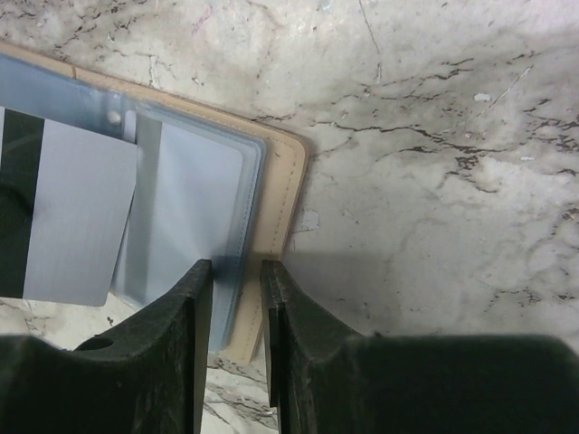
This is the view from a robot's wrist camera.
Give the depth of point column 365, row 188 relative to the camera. 13.0 cm
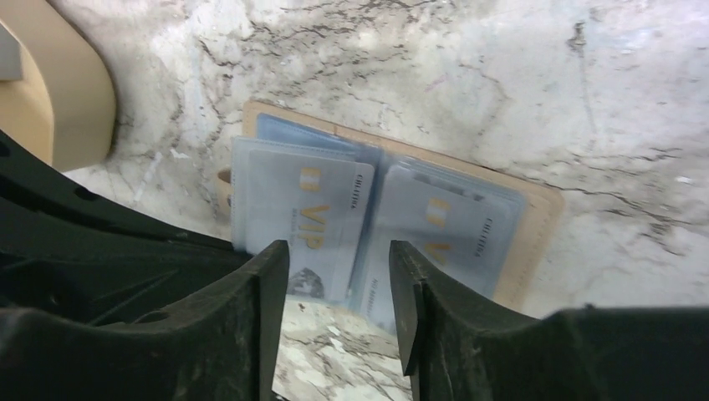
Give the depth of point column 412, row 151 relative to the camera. 16.0 cm
